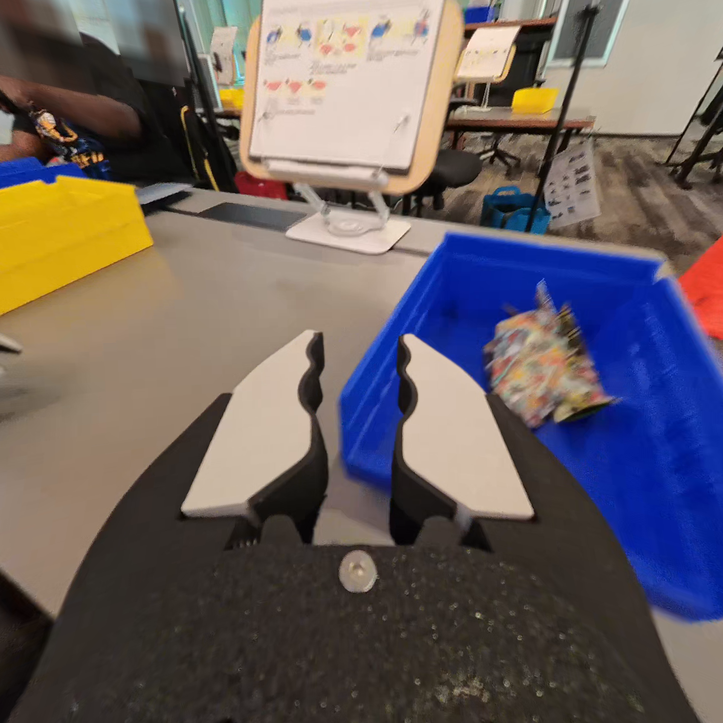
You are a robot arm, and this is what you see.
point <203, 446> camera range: 7.4 cm.
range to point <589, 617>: 4.8 cm.
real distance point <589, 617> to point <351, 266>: 52.0 cm.
